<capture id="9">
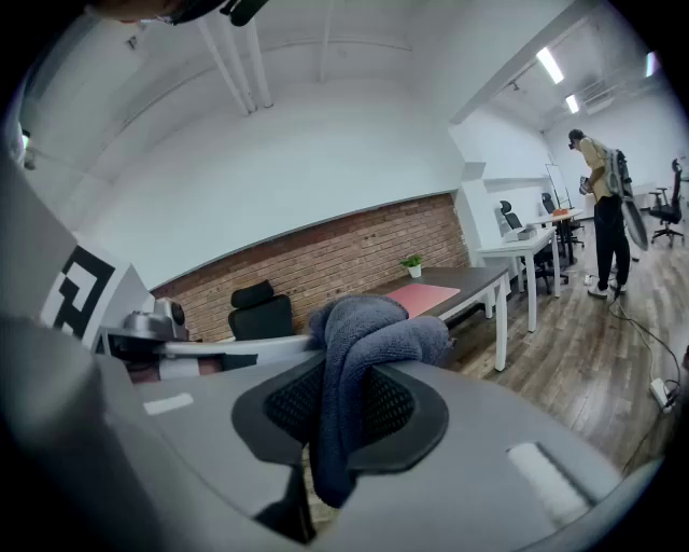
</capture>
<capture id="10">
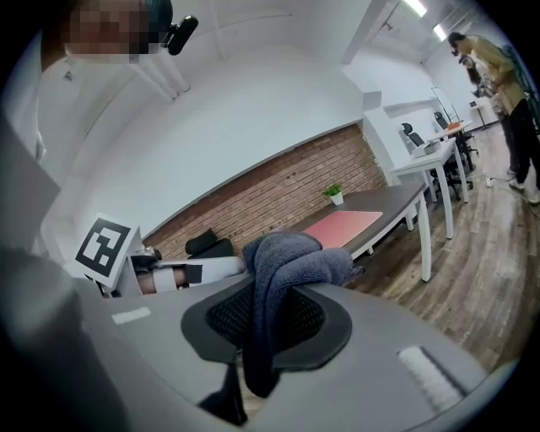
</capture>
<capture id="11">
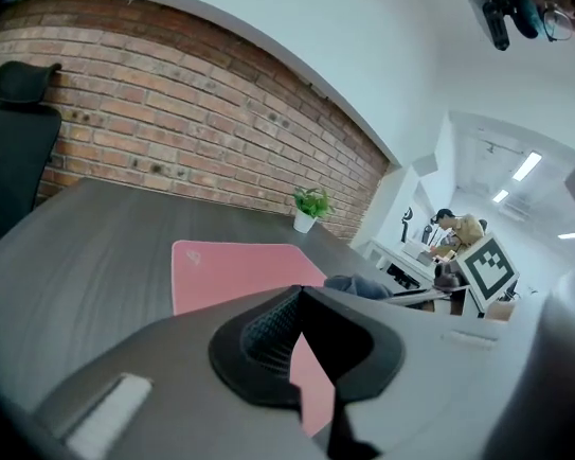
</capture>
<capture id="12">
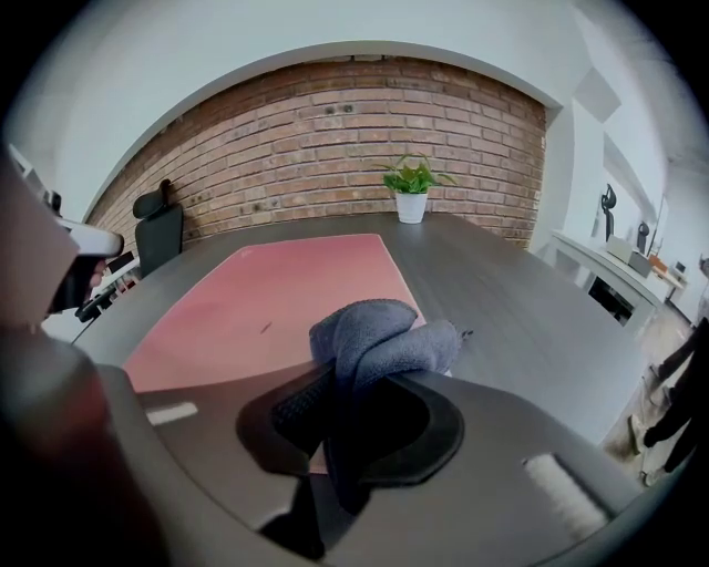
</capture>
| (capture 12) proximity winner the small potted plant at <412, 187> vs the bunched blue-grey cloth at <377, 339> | The bunched blue-grey cloth |
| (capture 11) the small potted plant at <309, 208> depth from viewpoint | 0.715 m |
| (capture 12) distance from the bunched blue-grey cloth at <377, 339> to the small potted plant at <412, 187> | 0.515 m |
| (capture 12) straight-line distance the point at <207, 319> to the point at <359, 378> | 0.236 m |
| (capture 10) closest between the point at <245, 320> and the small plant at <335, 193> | The point at <245, 320> |
